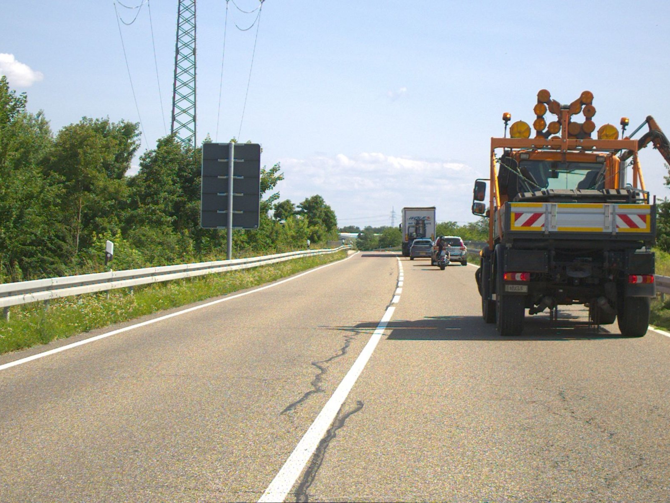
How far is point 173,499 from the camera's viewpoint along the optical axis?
8.31 metres

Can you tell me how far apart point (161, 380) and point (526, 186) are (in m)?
10.0

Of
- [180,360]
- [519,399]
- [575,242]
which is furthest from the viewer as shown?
[575,242]

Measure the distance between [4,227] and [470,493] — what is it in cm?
3148

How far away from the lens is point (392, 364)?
54.9ft

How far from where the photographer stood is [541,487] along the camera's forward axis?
871cm

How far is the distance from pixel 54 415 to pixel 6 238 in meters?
27.4

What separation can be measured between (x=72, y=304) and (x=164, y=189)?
42.1 meters

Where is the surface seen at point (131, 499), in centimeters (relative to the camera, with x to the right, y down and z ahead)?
(-118, 142, 827)

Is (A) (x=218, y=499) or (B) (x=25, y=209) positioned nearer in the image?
(A) (x=218, y=499)

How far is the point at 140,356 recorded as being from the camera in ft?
56.7

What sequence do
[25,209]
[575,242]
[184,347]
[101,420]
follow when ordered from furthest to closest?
[25,209] > [575,242] > [184,347] > [101,420]

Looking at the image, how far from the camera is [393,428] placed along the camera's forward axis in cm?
1127

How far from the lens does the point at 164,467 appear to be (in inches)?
366

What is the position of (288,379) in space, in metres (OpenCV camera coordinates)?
(-0.49, 1.33, 15.03)

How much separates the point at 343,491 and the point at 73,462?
6.59ft

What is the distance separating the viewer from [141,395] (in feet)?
43.6

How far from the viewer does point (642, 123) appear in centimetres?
2322

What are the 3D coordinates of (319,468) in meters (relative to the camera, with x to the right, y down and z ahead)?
(-0.10, 1.39, 9.30)

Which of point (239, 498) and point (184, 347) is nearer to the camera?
point (239, 498)

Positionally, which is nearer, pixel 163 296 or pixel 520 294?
pixel 520 294

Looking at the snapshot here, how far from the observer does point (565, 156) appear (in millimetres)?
23361

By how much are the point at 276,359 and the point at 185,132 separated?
47885 mm
